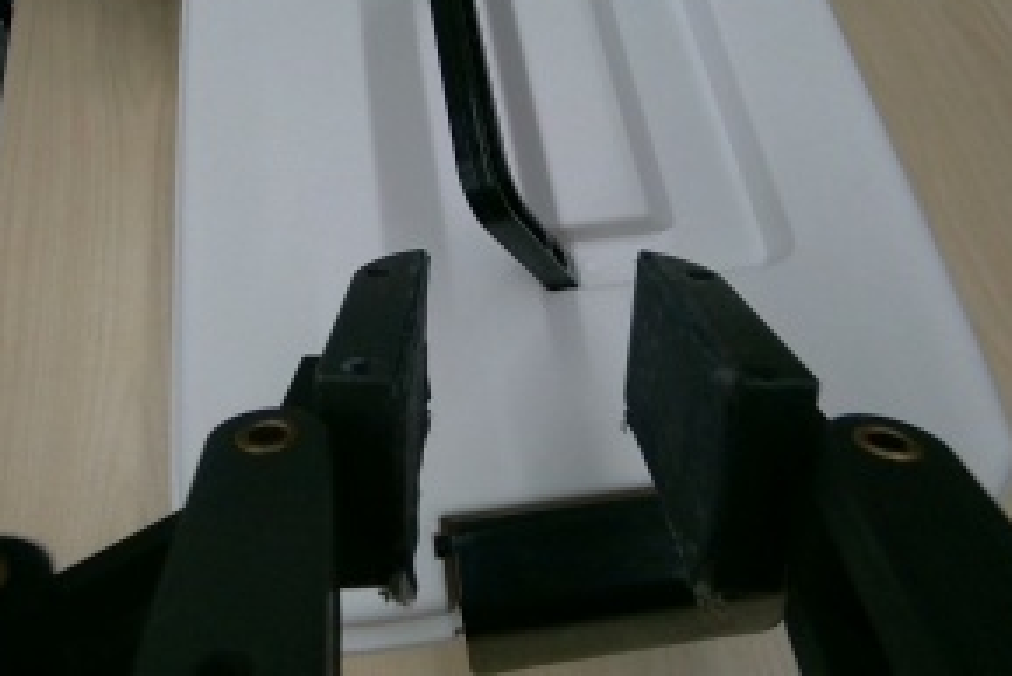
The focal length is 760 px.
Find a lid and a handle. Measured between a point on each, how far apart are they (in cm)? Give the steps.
Lid: pixel (288, 187), depth: about 18.4 cm
Handle: pixel (467, 99), depth: about 14.5 cm
Difference in the image plane: about 4.4 cm
Depth difference = 18.4 - 14.5 = 3.9 cm
Total distance = sqrt(difference in the image plane^2 + depth difference^2) = sqrt(4.4^2 + 3.9^2) = 5.9 cm
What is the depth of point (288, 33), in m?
0.205
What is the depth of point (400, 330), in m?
0.082
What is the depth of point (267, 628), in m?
0.050
